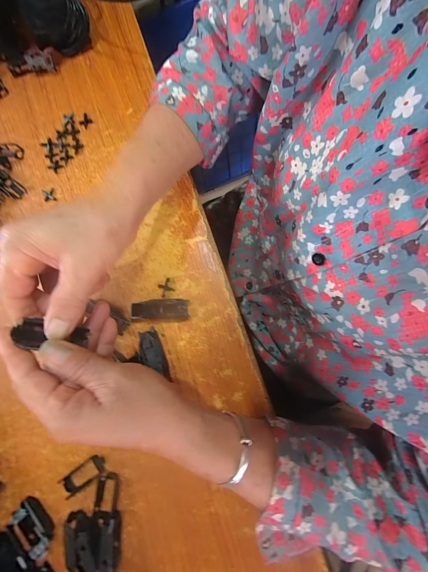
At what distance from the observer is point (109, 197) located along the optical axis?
0.606ft

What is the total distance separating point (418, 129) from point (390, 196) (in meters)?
0.042

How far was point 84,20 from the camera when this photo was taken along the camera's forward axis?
335 millimetres

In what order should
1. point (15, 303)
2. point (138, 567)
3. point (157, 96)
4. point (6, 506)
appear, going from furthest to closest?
point (6, 506) > point (138, 567) > point (157, 96) > point (15, 303)

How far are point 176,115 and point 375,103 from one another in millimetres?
155

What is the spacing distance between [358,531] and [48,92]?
603 millimetres

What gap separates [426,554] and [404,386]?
0.364 feet

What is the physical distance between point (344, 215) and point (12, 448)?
0.434m

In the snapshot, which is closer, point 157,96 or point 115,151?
point 157,96

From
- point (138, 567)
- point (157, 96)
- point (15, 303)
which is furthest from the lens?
point (138, 567)

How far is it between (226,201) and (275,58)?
0.915 ft

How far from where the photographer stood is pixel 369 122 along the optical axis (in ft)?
0.474

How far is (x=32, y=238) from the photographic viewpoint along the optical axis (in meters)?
0.167

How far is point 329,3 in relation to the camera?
14.2 centimetres

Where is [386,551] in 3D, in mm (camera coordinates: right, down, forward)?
(127, 195, 179)

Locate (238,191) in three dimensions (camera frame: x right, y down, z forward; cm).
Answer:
(4.8, -18.5, 47.7)

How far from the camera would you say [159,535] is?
257 millimetres

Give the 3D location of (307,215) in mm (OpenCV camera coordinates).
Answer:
(79, -59, 205)

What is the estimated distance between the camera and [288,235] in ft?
0.828

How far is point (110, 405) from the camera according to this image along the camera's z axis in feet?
0.544

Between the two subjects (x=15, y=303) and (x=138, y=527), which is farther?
(x=138, y=527)

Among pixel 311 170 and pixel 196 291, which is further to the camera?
pixel 196 291

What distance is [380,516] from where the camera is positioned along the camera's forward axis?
186 mm
